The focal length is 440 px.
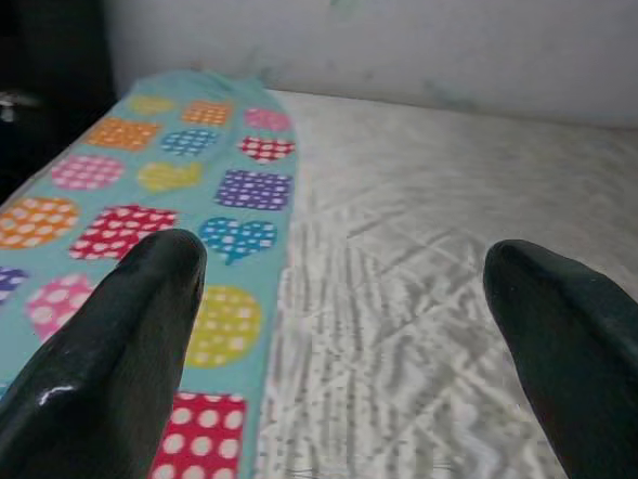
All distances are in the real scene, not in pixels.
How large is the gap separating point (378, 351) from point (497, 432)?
15.5 cm

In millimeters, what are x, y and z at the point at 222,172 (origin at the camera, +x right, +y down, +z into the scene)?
(-190, -131, 859)

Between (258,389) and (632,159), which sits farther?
(632,159)

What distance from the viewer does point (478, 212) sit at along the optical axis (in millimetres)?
848

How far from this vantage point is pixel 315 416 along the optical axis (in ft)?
1.55

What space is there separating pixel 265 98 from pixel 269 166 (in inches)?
14.63

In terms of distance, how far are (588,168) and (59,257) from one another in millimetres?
1158

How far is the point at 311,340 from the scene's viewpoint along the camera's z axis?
21.76 inches

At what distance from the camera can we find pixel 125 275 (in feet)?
0.25

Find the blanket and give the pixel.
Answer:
(150, 177)

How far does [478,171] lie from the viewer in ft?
3.27

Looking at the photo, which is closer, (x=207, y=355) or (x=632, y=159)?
(x=207, y=355)

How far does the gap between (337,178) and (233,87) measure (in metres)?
0.52

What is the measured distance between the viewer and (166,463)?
416 millimetres

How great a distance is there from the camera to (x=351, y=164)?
0.96 meters

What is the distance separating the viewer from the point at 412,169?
96.6cm

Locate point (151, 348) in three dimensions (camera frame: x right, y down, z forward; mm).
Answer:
(-27, 18, 71)

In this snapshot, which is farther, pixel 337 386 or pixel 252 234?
pixel 252 234
